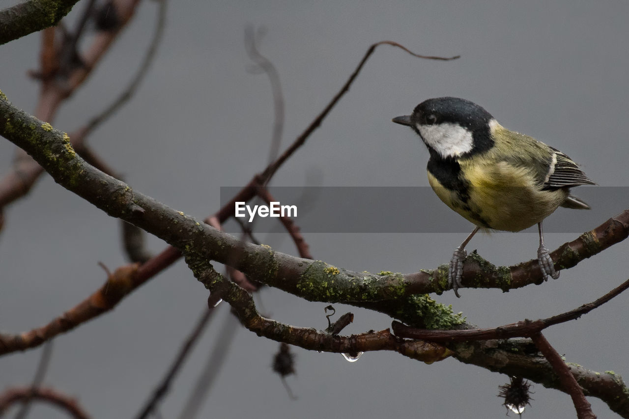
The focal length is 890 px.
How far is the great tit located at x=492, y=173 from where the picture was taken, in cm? I'd estimate 47.4 cm.
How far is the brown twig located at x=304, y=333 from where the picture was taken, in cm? I'd estimate 37.1 cm.
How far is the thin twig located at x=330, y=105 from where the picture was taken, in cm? I'd estimate 38.5 cm.
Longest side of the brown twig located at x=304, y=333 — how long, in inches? Maybe 4.6 in.
